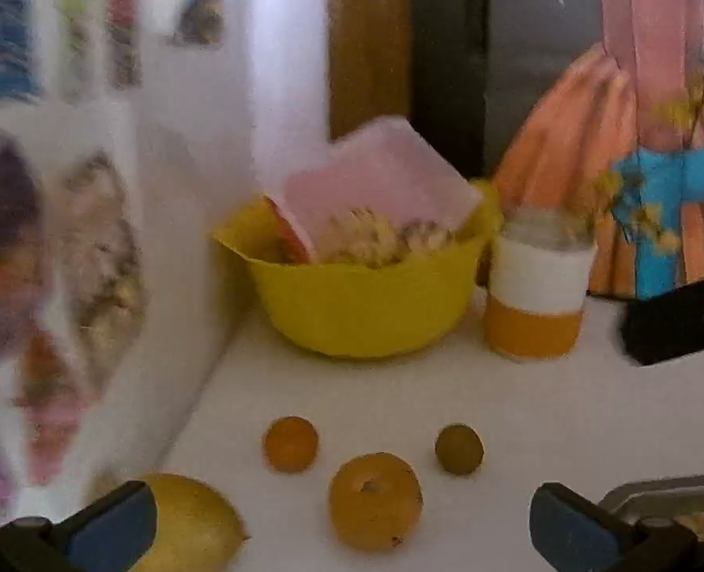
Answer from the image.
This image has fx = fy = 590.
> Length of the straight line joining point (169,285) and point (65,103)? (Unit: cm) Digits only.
14.6
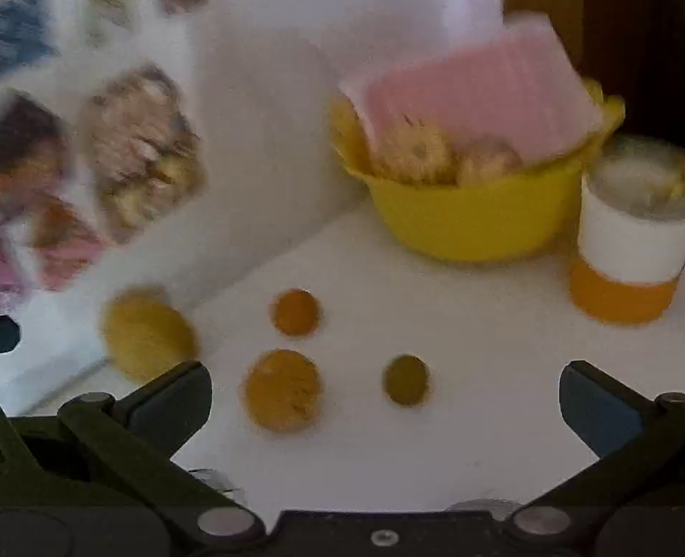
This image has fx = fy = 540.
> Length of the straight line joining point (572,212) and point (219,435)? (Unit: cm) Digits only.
28.0
